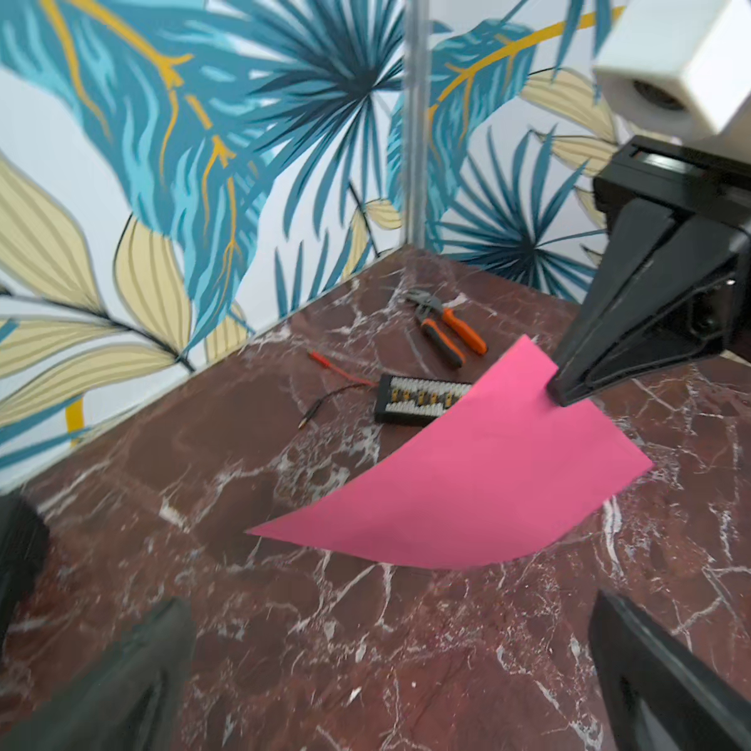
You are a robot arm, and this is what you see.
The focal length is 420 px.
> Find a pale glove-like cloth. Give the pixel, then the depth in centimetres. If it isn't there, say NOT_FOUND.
NOT_FOUND
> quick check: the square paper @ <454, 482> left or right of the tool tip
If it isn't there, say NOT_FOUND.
right
